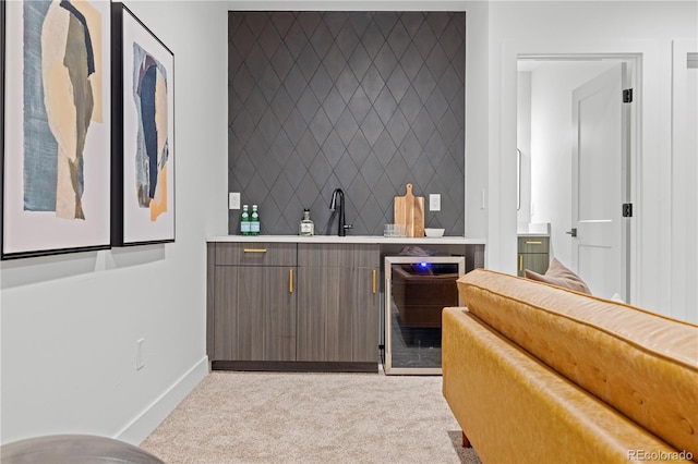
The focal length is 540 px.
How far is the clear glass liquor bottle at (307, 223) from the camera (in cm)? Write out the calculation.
Edges: (306, 208), (306, 236)
Real size ≈ 20.6 cm
Size in pixels = 236 - 208 = 28 px
Distance from the camera = focal length × real size / size in pixels = 540 × 20.6 / 28 = 397.3 cm
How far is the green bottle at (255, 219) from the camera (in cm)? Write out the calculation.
Edges: (255, 204), (255, 235)
Real size ≈ 23.0 cm
Size in pixels = 235 - 204 = 31 px
Distance from the camera = focal length × real size / size in pixels = 540 × 23.0 / 31 = 400.6 cm
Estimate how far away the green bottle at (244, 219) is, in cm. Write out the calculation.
Edges: (244, 204), (244, 235)
Real size ≈ 23.1 cm
Size in pixels = 235 - 204 = 31 px
Distance from the camera = focal length × real size / size in pixels = 540 × 23.1 / 31 = 402.4 cm
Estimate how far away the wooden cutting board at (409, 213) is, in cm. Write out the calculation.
Edges: (409, 182), (409, 237)
Real size ≈ 40.7 cm
Size in pixels = 237 - 182 = 55 px
Distance from the camera = focal length × real size / size in pixels = 540 × 40.7 / 55 = 399.6 cm
